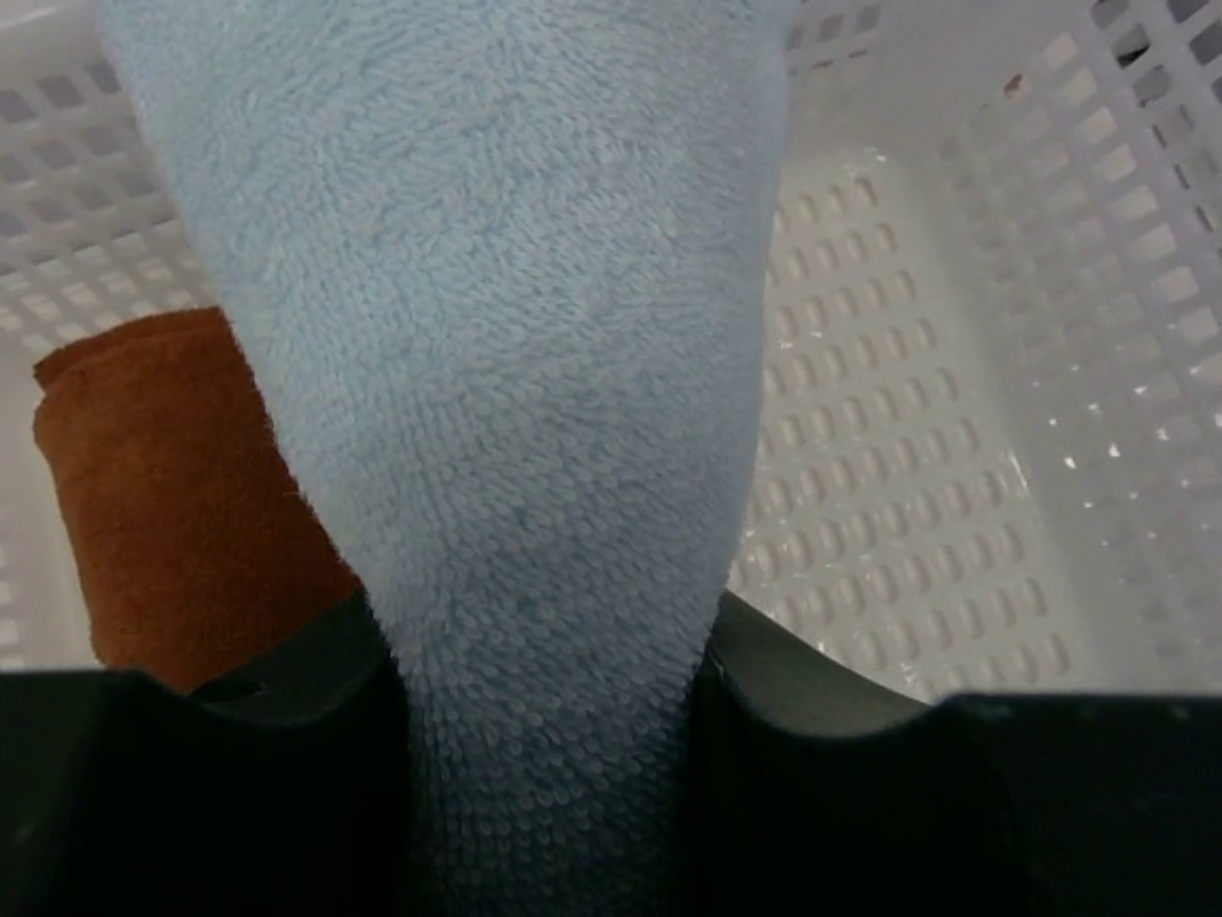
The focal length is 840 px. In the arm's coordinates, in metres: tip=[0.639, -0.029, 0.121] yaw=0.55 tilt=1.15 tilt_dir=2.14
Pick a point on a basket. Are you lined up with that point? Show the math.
Basket: at (989, 497)
Spot straight below the gripper: (552, 536)
Gap right in the image ~ 0.122 m
Gap up in the image ~ 0.025 m
Image right, in the arm's axes = (cos(yaw), sin(yaw)) = (cos(0.55), sin(0.55)) = (0.853, 0.523)
Image up, in the arm's axes = (-sin(yaw), cos(yaw)) = (-0.523, 0.853)
Move = gap right * image right + gap up * image up = 0.122 * (0.853, 0.523) + 0.025 * (-0.523, 0.853) = (0.091, 0.085) m
New position = tip + move = (0.639, -0.029) + (0.091, 0.085) = (0.730, 0.056) m
Distance to move = sqrt(0.091**2 + 0.085**2) = 0.125 m
Lined up (within 0.02 m)? 0.125 >= 0.02, so no
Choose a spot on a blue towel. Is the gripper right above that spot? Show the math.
Blue towel: at (469, 147)
Spot straight below the gripper: (552, 536)
Gap right in the image ~ -0.005 m
Gap up in the image ~ 0.023 m
Image right, in the arm's axes = (cos(yaw), sin(yaw)) = (cos(0.55), sin(0.55)) = (0.853, 0.523)
Image up, in the arm's axes = (-sin(yaw), cos(yaw)) = (-0.523, 0.853)
Move = gap right * image right + gap up * image up = -0.005 * (0.853, 0.523) + 0.023 * (-0.523, 0.853) = (-0.016, 0.017) m
New position = tip + move = (0.639, -0.029) + (-0.016, 0.017) = (0.623, -0.012) m
Distance to move = sqrt((-0.016)**2 + 0.017**2) = 0.023 m
Lined up (within 0.02 m)? 0.023 >= 0.02, so no
